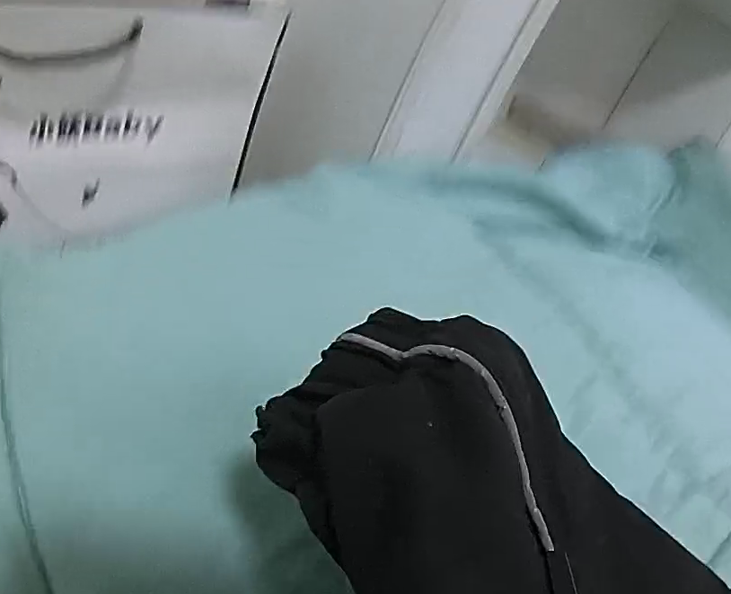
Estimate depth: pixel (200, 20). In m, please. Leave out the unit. 0.323
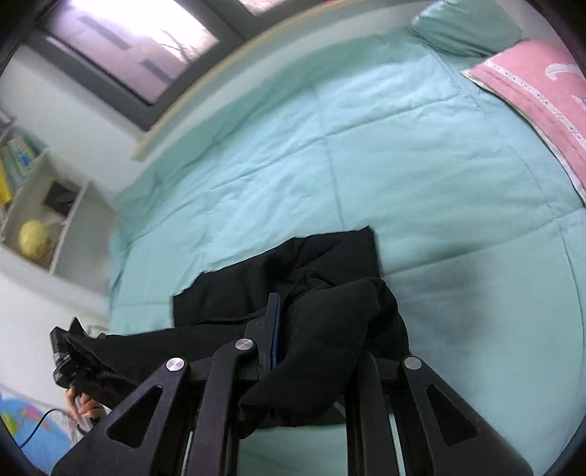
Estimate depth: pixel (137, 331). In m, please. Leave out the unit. 0.667
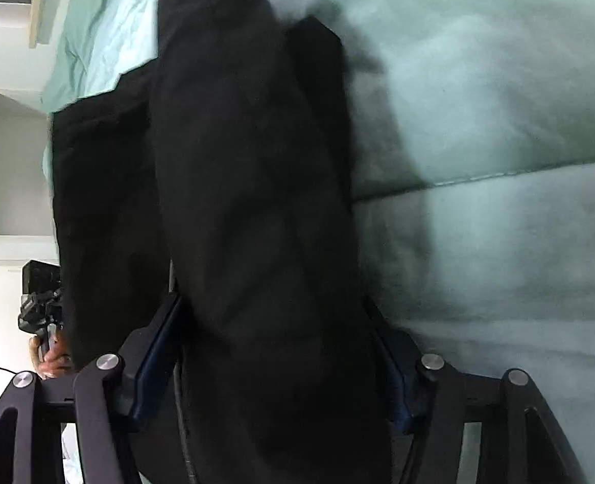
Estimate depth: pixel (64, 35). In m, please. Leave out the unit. 0.599
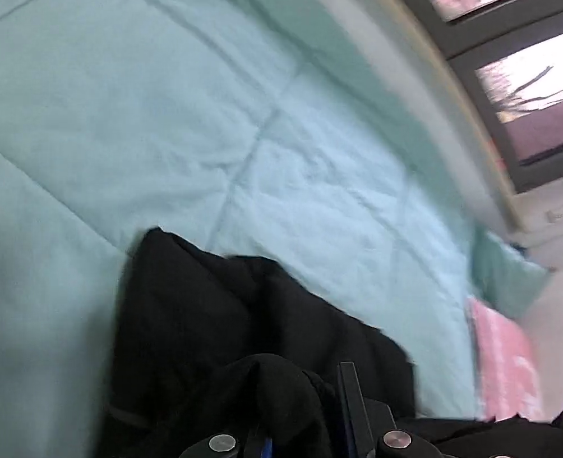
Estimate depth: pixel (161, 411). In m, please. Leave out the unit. 0.229
